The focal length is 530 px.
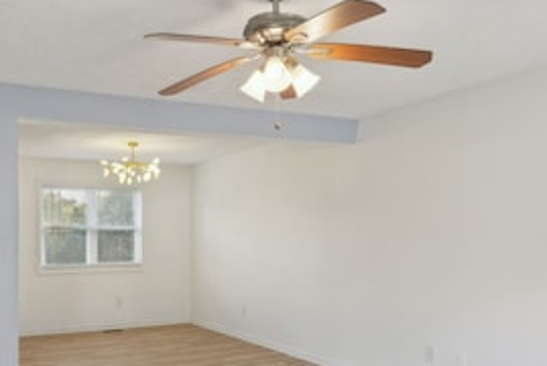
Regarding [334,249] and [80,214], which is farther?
[80,214]

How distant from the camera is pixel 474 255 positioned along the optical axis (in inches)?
177

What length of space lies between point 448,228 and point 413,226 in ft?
1.06

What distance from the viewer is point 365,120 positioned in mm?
5458

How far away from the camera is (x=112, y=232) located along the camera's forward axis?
7.42m

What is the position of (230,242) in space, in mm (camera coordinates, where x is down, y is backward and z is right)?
(830, -7208, -631)

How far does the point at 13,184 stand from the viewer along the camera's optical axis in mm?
3574

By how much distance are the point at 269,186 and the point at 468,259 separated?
8.75ft

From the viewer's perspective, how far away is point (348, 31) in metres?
3.19

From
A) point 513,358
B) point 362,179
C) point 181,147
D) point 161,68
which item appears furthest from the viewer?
point 181,147

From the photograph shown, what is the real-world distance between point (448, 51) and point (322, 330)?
3.14m

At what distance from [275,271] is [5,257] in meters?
3.51

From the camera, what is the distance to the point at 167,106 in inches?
172

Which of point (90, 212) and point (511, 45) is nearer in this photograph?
point (511, 45)

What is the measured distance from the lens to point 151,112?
4.28 metres

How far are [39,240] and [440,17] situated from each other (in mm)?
5651

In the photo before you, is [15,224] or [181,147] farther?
[181,147]

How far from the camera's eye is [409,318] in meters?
4.88

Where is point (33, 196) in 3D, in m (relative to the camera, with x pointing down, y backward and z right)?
(0.17, -6.75, -3.28)

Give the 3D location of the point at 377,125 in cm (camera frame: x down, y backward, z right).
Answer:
(-51, -534, 89)

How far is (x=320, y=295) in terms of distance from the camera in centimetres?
577

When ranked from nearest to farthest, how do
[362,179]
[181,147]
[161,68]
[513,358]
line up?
[161,68] → [513,358] → [362,179] → [181,147]

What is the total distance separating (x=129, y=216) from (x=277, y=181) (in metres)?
2.47
